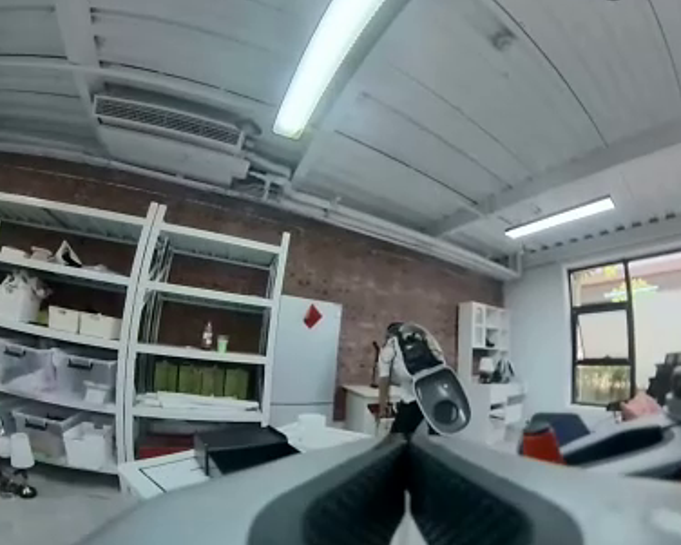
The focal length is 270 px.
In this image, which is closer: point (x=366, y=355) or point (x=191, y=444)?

Point (x=191, y=444)

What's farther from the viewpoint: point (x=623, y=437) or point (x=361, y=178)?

Point (x=361, y=178)

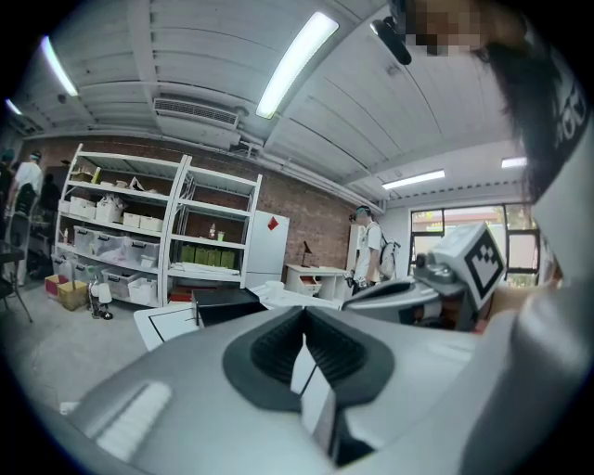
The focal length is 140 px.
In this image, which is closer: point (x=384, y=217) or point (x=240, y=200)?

Point (x=240, y=200)

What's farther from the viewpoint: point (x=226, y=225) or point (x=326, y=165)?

Point (x=326, y=165)

